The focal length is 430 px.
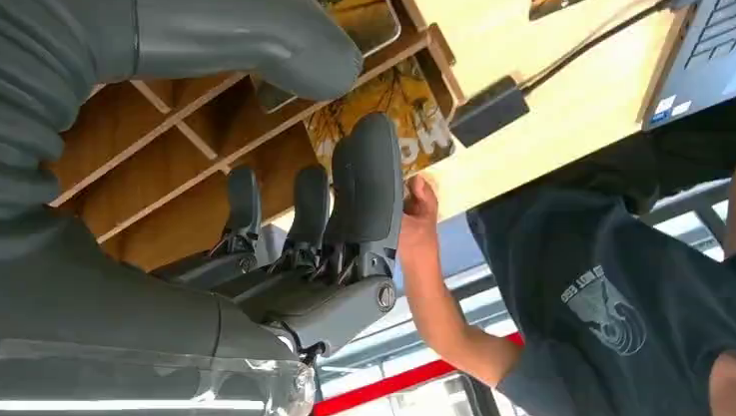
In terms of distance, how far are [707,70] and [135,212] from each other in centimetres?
51.2

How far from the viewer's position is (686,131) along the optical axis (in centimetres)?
72.9

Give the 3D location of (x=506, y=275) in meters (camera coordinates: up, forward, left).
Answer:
(-0.118, 0.762, -0.241)

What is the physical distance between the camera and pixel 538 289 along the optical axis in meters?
0.69

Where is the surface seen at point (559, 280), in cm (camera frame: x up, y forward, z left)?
(-11.2, 67.3, -29.4)

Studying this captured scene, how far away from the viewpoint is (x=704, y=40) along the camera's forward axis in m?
0.38

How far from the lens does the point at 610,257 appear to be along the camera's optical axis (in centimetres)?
67.9

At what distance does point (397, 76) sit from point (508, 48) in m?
0.21

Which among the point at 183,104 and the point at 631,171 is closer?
the point at 183,104

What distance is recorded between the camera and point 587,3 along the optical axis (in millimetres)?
326

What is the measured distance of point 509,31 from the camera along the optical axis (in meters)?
0.33

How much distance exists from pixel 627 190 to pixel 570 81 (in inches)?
18.42

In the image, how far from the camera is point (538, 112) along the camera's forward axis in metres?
0.43

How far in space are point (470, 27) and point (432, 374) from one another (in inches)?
46.05

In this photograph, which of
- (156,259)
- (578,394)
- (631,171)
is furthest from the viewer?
(631,171)

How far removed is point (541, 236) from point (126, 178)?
2.196ft

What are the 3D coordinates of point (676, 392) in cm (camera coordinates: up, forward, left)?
(-23.9, 56.8, -39.8)

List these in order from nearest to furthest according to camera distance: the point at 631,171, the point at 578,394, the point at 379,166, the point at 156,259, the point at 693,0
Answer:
1. the point at 379,166
2. the point at 156,259
3. the point at 693,0
4. the point at 578,394
5. the point at 631,171

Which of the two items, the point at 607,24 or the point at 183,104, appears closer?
the point at 183,104

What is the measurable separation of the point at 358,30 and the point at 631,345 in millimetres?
632

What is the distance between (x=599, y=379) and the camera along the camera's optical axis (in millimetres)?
574

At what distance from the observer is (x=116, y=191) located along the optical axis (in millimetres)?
203
